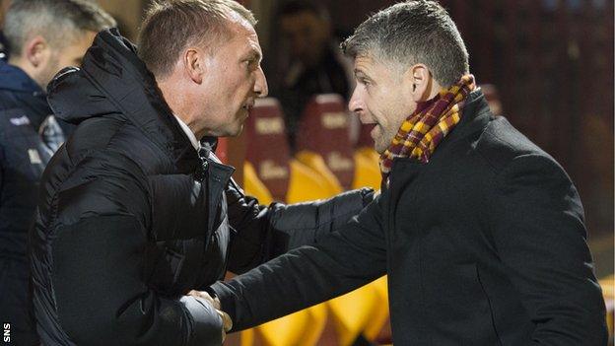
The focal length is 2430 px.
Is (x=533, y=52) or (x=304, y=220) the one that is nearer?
(x=304, y=220)

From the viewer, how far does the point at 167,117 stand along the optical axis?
17.9 ft

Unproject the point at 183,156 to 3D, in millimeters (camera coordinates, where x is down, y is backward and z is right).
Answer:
(-38, -5504, -280)

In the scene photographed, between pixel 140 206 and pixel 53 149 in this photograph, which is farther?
pixel 53 149

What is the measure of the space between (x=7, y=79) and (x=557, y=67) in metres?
13.2

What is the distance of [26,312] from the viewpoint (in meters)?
7.92

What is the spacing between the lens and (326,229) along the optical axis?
682 cm

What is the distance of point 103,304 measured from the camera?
5.05 m

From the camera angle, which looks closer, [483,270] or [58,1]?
[483,270]

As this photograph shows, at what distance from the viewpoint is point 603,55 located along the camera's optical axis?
21.5 metres

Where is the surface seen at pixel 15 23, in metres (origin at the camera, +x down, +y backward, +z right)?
(-0.53, -8.66, -1.04)

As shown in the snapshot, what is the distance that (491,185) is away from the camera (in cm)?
515

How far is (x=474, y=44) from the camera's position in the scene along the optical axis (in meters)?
19.9

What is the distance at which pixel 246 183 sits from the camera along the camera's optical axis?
10.1 m

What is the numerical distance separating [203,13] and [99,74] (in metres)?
0.35

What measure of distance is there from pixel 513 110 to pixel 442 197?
595 inches

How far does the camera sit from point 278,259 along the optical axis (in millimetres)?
6469

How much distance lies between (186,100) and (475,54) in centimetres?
1433

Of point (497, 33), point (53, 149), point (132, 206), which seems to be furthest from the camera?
point (497, 33)

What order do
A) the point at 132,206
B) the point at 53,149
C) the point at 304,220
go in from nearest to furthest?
the point at 132,206
the point at 304,220
the point at 53,149

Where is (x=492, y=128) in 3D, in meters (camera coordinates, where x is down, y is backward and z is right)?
(-0.10, -5.40, 0.41)

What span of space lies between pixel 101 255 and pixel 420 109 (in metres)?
0.90

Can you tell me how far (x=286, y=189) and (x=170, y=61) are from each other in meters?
5.33
